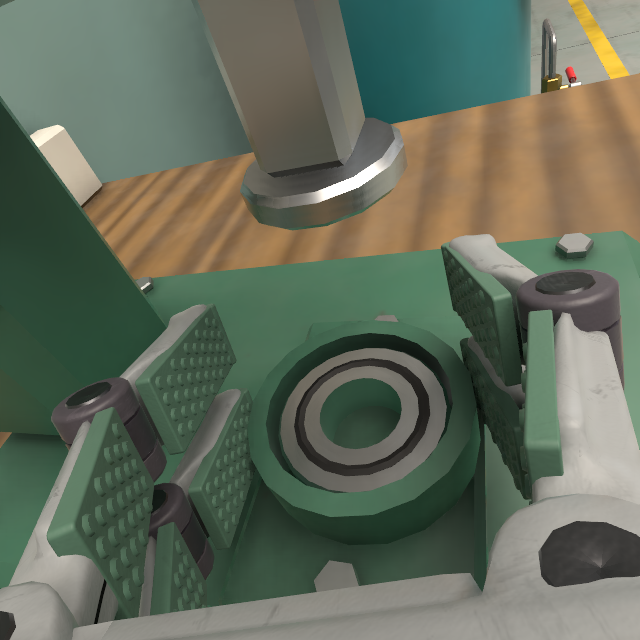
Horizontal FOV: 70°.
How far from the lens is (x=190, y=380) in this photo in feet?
0.37

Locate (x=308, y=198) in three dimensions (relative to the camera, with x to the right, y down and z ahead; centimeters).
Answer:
(-0.3, -3.0, 11.3)

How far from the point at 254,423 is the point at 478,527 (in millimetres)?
69

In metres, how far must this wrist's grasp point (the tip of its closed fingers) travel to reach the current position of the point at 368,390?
0.02

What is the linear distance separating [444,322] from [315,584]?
99 millimetres

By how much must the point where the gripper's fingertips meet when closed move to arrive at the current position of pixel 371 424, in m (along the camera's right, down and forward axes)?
(0.010, 0.019, 0.021)

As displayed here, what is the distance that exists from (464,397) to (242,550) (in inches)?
3.02

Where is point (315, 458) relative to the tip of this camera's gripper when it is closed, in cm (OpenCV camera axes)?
(-0.8, 2.4, 0.0)

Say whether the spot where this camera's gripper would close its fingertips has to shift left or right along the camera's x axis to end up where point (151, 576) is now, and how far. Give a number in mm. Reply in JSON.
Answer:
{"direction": "left", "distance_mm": 39}

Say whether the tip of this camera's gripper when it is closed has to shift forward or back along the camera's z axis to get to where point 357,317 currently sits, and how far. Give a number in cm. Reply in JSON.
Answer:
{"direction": "forward", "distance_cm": 10.4}

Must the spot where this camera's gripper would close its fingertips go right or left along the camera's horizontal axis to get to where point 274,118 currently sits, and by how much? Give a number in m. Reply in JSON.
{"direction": "left", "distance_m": 0.018}

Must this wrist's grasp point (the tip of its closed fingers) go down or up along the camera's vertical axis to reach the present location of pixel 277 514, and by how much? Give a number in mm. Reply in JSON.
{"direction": "down", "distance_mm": 43}

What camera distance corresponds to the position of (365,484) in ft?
0.39

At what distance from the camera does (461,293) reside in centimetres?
11.3

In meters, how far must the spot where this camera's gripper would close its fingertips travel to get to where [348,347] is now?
0.03

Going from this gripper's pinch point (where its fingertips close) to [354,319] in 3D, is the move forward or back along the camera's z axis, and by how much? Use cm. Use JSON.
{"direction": "forward", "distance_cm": 10.3}

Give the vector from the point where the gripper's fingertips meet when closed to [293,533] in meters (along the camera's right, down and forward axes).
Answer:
(-0.014, 0.046, 0.003)

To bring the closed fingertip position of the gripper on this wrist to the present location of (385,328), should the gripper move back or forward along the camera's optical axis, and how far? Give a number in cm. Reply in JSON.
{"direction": "forward", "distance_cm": 2.5}

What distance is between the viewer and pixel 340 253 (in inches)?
13.68

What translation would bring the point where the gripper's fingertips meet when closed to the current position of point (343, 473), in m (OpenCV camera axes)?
(-0.001, 0.026, -0.005)
